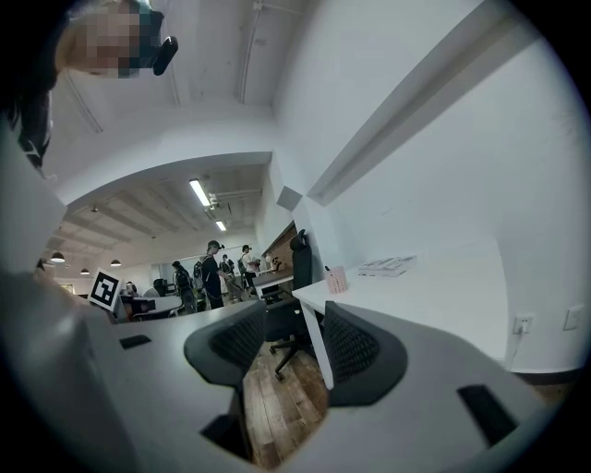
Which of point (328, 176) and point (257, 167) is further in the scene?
point (257, 167)

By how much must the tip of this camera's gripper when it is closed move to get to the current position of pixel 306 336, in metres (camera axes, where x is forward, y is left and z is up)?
(0.980, -0.101, -0.869)

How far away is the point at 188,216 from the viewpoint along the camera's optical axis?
450.6cm

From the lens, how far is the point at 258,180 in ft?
11.717

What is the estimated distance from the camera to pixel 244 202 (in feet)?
14.135

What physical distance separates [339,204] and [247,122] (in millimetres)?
1586

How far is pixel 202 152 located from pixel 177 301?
1607 millimetres

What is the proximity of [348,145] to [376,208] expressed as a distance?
423 mm

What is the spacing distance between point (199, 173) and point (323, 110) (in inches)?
115.69

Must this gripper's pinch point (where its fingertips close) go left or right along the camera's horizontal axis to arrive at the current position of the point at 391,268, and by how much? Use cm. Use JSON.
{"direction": "right", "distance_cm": 39.9}

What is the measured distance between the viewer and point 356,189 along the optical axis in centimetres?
91.8

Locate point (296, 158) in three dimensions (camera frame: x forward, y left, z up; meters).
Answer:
(1.319, -0.013, 0.771)

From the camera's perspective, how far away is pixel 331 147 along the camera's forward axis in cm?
83.6

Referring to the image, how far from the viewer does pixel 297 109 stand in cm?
107.7

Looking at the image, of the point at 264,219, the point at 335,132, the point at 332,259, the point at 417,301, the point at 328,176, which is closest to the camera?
the point at 417,301

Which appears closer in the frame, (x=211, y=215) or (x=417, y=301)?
(x=417, y=301)

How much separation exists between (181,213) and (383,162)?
5.818 m

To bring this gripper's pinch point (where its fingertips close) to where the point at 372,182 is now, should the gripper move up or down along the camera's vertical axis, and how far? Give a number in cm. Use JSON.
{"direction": "up", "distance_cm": 37.8}

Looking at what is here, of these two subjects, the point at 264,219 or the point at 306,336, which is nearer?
the point at 306,336

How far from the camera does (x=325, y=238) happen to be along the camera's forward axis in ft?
4.151

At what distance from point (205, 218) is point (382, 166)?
19.481 feet

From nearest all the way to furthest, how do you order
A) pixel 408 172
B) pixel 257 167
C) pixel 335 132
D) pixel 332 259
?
pixel 408 172 → pixel 335 132 → pixel 332 259 → pixel 257 167

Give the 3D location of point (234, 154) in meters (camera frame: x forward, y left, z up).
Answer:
(1.342, 0.676, 0.873)

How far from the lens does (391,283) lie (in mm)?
437

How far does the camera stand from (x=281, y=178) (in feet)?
4.443

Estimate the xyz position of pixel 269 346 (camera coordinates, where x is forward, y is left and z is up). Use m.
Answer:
(1.339, 0.305, -1.303)

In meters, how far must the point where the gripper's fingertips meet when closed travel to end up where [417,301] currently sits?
0.366
